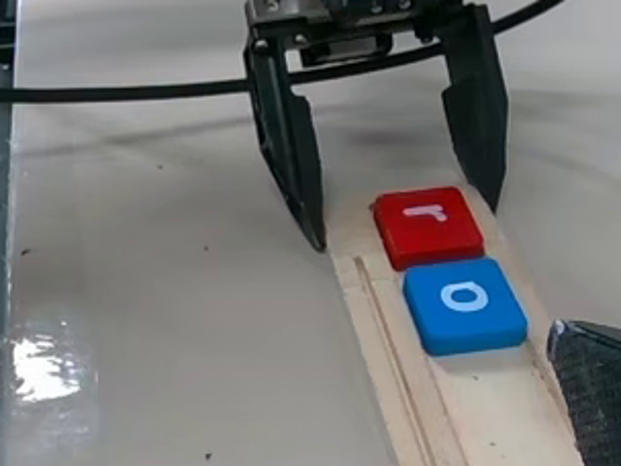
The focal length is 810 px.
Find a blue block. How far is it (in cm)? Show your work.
Location: (464, 307)
Edges: (412, 314), (515, 299)
Size in pixels = √((515 − 412)² + (314 − 299)²) = 104 px
Real size ≈ 3.3 cm
Depth = focal length × real size / size in pixels = 810 × 3.3 / 104 = 25.7 cm
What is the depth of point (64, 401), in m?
0.244
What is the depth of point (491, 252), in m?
0.273
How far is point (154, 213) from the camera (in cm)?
30.1
